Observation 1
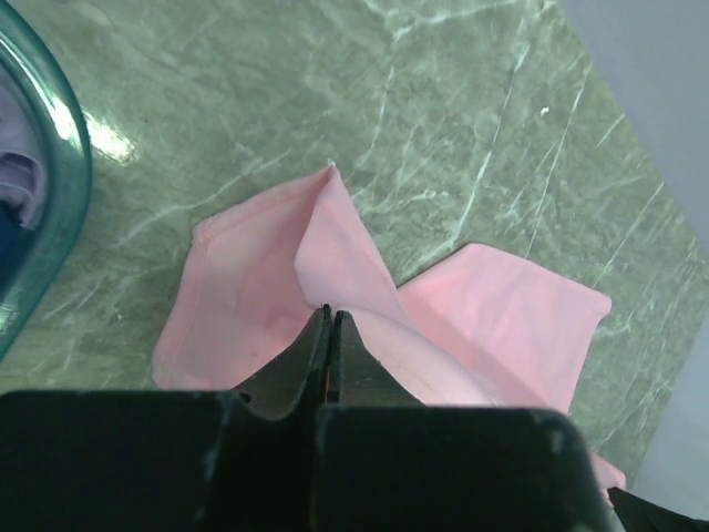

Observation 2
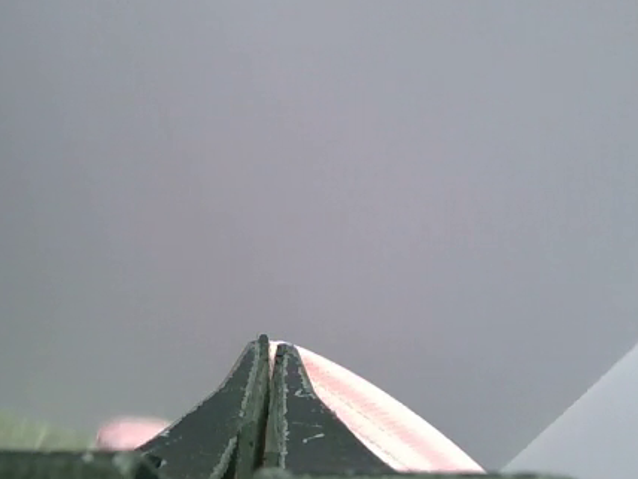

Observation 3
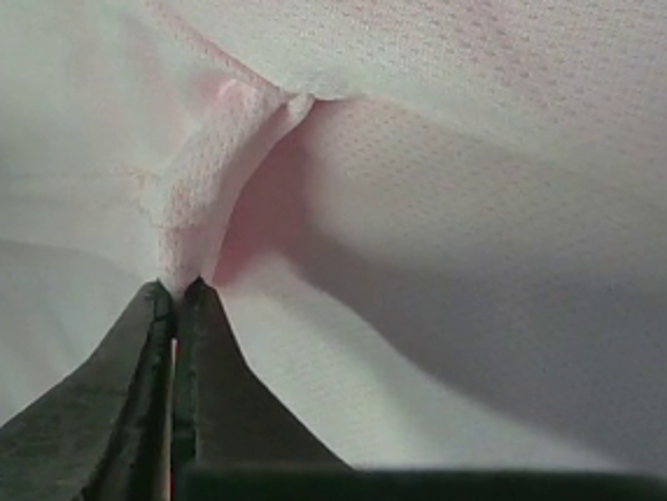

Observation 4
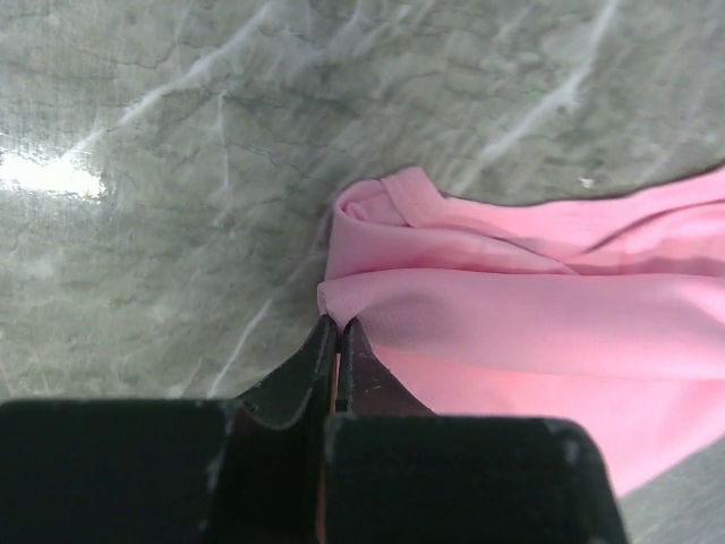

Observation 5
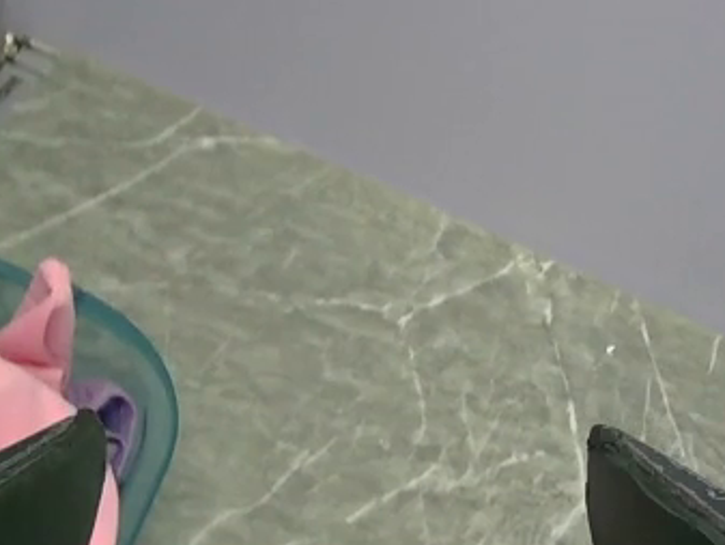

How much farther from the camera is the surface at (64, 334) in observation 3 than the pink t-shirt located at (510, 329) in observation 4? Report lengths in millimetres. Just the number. 75
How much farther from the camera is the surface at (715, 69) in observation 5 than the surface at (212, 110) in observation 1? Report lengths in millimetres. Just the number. 361
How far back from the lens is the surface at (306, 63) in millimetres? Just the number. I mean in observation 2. 642
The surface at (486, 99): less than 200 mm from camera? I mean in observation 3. yes
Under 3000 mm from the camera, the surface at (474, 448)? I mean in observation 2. yes
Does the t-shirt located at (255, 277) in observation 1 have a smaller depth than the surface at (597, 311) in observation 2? yes
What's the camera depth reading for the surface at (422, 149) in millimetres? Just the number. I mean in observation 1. 370
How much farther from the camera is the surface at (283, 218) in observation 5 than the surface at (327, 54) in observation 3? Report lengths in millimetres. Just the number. 535
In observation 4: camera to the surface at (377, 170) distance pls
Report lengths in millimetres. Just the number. 152
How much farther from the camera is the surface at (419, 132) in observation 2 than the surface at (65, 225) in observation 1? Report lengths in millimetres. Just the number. 526
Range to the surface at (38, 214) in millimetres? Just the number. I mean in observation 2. 672
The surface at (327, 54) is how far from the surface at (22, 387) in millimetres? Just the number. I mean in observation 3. 194
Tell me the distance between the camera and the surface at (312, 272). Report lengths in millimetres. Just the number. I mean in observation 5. 621
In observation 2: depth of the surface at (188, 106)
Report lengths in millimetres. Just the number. 643
